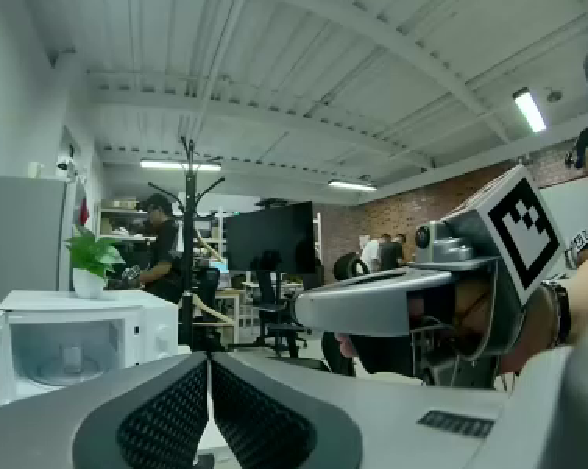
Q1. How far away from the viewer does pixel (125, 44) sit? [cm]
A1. Roughly 127 centimetres.

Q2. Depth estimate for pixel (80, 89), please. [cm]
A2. About 125 centimetres.

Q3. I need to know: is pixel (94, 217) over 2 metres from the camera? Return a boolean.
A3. true

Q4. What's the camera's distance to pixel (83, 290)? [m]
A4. It's roughly 0.44 metres from the lens.

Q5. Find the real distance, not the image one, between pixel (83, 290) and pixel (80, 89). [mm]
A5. 2024 millimetres

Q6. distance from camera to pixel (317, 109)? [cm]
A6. Roughly 277 centimetres from the viewpoint.

